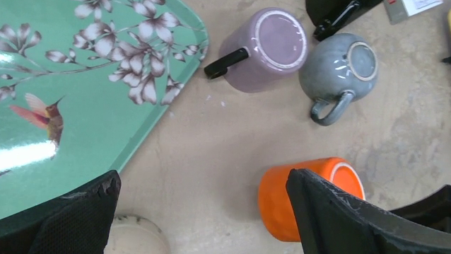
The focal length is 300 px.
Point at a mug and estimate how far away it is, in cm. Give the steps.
Pixel: (264, 48)
Edge pixels: (229, 82), (299, 22)
Span in the image = sqrt((299 - 229)^2 + (82 - 22)^2) = 92 px
Physical span ≈ 11.4 cm
Distance = focal length * physical span / span in the image = 300 * 11.4 / 92 = 37.2 cm
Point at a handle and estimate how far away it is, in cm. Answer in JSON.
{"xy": [216, 69], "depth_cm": 35.9}
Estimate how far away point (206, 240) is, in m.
0.375
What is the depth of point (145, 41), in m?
0.371
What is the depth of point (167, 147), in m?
0.370
